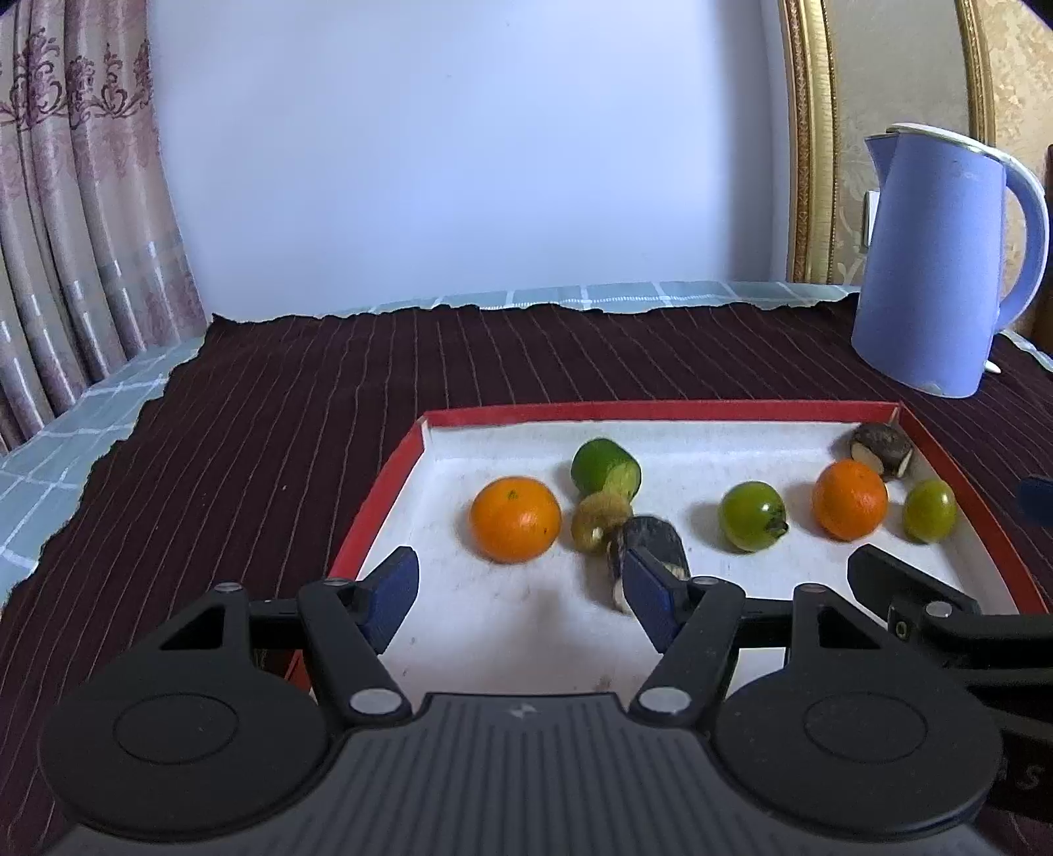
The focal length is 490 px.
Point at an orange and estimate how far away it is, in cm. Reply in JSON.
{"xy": [515, 519], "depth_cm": 21.4}
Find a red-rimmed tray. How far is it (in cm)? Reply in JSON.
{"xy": [658, 411], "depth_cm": 27.0}
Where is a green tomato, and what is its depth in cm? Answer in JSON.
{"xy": [751, 516], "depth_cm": 20.4}
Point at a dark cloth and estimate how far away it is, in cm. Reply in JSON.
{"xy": [296, 409], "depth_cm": 38.0}
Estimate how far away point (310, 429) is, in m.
0.35
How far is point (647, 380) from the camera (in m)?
0.36
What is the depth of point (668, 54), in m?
0.56
